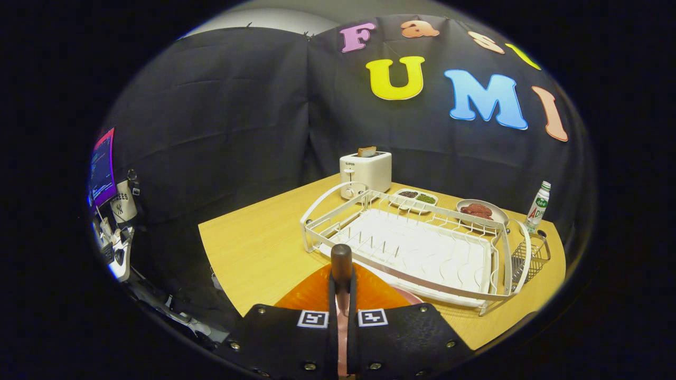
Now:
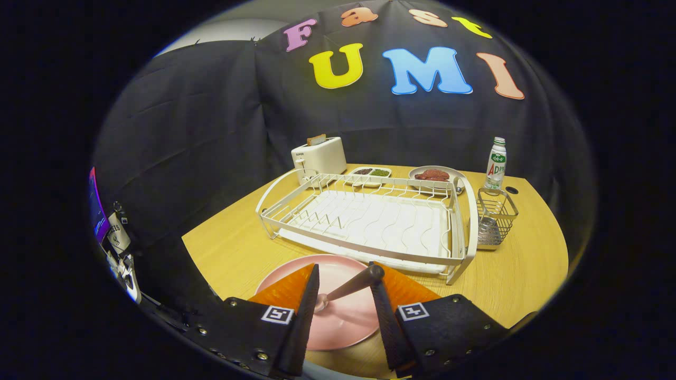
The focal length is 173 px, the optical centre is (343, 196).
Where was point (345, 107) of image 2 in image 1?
[399, 121]
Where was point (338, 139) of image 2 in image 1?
[388, 155]
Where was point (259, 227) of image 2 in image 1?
[294, 236]
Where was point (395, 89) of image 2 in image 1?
[453, 113]
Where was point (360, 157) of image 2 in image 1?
[405, 177]
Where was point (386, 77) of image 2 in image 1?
[445, 98]
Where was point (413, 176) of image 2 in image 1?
[459, 208]
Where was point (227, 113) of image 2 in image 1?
[273, 105]
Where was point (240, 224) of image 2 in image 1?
[269, 227]
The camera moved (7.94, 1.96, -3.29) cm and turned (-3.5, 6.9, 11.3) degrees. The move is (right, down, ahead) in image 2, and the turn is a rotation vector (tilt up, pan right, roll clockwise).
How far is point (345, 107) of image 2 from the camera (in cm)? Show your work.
Same point in image 1: (399, 121)
Lens distortion: too large to triangulate
Depth by eye ≈ 73.2 cm
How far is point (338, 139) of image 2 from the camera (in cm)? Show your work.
Same point in image 1: (388, 155)
Lens distortion: too large to triangulate
Depth by eye ≈ 66.8 cm
